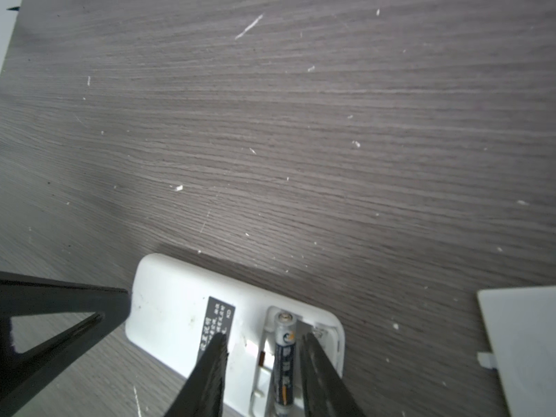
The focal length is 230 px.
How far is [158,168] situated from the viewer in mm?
176

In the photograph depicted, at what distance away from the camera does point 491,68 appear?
110 millimetres

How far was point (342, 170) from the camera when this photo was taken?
12.6 centimetres

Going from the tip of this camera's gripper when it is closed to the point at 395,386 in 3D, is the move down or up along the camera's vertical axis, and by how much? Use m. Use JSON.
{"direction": "down", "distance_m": 0.021}

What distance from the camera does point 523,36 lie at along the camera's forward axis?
108 mm

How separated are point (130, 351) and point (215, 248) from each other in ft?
0.321

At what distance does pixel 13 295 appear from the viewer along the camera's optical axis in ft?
0.340

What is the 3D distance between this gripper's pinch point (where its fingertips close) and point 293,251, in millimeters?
48

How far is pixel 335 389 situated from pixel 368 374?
0.059 meters

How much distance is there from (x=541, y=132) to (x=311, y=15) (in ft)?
0.420

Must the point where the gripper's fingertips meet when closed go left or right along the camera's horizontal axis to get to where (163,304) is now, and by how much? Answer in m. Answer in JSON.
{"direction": "left", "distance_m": 0.061}

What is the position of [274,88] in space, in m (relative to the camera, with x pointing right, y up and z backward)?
(-0.003, 0.071, -0.149)

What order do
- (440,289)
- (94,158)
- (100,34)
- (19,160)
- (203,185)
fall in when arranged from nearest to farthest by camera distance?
1. (440,289)
2. (203,185)
3. (94,158)
4. (100,34)
5. (19,160)

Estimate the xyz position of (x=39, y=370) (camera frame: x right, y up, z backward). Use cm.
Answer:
(-12.1, -7.7, -11.0)

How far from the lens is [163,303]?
13.4cm

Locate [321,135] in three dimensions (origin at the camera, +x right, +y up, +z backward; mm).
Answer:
(24, 38, -133)

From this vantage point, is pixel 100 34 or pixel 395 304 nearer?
pixel 395 304

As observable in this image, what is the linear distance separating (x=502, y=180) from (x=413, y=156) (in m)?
0.034

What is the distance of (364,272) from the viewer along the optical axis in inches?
4.54

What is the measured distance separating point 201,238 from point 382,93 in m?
0.131

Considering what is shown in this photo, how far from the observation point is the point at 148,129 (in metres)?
0.186

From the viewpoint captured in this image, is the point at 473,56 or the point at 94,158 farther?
the point at 94,158

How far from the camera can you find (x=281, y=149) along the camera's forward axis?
141 mm

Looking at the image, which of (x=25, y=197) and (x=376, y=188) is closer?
(x=376, y=188)

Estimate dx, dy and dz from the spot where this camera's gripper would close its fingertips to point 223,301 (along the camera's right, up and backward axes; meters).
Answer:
(-0.022, 0.006, -0.026)

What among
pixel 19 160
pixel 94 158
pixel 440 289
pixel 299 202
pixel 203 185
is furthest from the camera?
pixel 19 160

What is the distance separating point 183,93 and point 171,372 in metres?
0.185
